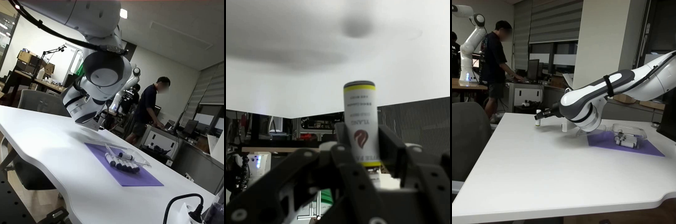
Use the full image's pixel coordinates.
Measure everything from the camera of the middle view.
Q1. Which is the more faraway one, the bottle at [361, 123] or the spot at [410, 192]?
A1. The bottle at [361, 123]

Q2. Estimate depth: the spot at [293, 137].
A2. 2.571 m

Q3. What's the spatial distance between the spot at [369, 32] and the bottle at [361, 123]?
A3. 0.059 m

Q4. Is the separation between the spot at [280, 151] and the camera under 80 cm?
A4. No

